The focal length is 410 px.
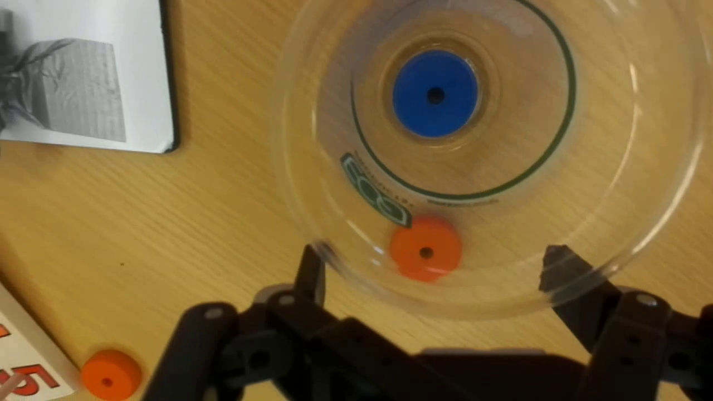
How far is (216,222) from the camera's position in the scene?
0.231 meters

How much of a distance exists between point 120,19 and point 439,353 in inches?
7.88

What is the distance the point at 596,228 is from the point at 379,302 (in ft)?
0.401

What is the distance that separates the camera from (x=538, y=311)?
230 mm

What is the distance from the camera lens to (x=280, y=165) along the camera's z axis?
8.45 inches

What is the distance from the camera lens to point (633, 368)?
82 mm

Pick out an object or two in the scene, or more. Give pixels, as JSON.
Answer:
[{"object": "orange ring", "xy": [412, 236]}, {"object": "see-through blue cup", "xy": [572, 83]}, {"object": "blue ring", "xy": [414, 106]}]

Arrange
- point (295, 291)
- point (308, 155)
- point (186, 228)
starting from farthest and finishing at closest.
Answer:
point (186, 228), point (308, 155), point (295, 291)

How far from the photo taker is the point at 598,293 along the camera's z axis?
12.6cm

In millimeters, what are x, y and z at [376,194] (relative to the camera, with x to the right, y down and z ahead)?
(9, -4, 214)

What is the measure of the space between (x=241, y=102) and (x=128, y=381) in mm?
204

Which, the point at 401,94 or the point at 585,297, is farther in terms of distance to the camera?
the point at 401,94

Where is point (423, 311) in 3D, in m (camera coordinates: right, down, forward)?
(0.038, 0.064, 0.239)

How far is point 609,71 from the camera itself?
18.3 cm

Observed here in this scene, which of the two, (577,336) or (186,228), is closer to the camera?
(577,336)

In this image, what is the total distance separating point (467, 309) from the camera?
235 millimetres

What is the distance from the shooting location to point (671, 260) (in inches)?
8.29

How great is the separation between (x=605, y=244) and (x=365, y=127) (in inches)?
5.42
